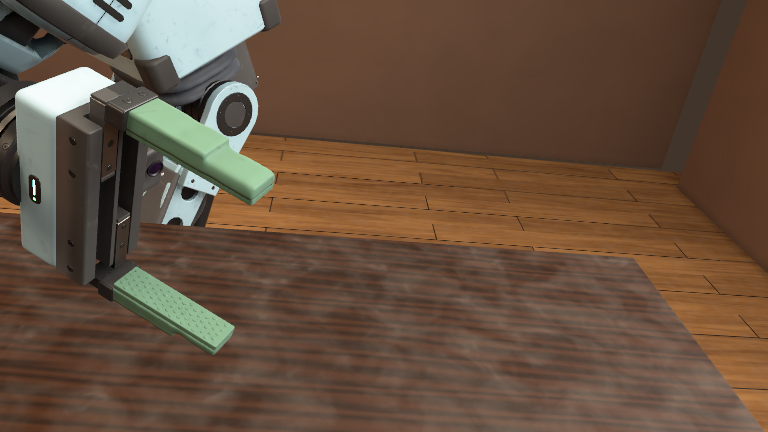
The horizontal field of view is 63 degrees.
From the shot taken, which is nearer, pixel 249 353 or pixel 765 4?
pixel 249 353

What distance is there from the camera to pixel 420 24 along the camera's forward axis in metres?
2.852

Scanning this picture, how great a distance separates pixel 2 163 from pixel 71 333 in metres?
0.306

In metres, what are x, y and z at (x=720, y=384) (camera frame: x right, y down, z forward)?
(0.341, 0.171, 0.635)

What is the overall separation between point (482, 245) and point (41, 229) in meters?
2.071

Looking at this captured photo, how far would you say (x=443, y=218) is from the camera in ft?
8.200

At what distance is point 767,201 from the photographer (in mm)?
2447

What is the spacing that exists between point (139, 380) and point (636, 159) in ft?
10.268

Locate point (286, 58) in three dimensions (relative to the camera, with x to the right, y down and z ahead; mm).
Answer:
(-450, -726, 2890)

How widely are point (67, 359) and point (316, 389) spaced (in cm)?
22.3

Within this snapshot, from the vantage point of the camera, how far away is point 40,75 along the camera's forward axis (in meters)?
2.861

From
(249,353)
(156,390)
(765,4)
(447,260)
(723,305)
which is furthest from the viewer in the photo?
(765,4)

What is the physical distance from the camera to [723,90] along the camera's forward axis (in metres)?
2.770

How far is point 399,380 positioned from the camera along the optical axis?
585 mm

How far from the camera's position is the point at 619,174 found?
3140 millimetres

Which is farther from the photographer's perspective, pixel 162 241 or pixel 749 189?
pixel 749 189

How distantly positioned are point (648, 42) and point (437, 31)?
3.299ft

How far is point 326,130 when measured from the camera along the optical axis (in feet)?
10.071

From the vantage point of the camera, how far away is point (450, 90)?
3.010m

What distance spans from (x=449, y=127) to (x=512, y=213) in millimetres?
683

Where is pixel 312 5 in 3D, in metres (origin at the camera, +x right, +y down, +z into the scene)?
(-0.318, -0.935, 2.784)

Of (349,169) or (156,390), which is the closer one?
(156,390)

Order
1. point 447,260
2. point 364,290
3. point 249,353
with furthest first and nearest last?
point 447,260, point 364,290, point 249,353
